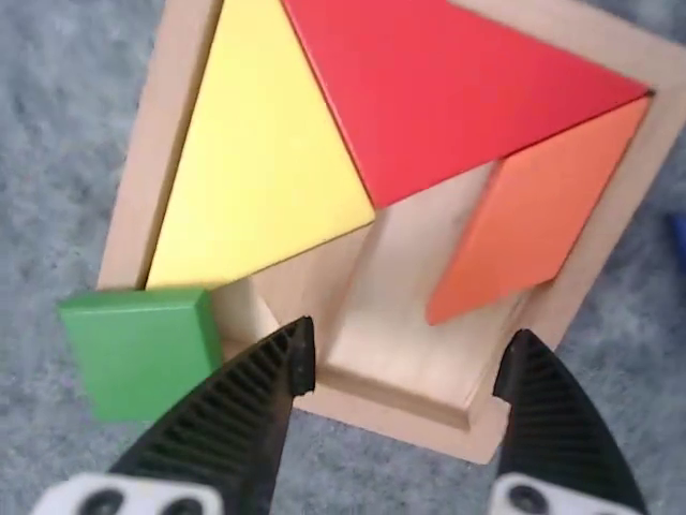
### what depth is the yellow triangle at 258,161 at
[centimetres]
The yellow triangle at 258,161 is at a depth of 11.7 cm.

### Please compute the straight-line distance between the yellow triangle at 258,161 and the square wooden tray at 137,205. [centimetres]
The segment joining the yellow triangle at 258,161 and the square wooden tray at 137,205 has a length of 3.2 cm.

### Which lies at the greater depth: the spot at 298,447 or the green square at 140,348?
Ranking the spot at 298,447 and the green square at 140,348 by depth, the farther comes out as the spot at 298,447.

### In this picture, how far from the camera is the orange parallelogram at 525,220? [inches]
The orange parallelogram at 525,220 is at a depth of 4.8 in.

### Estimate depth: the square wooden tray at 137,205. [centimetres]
Along the camera's viewing axis, the square wooden tray at 137,205 is 12.0 cm out.

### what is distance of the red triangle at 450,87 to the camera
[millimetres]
The distance from the camera to the red triangle at 450,87 is 112 mm.

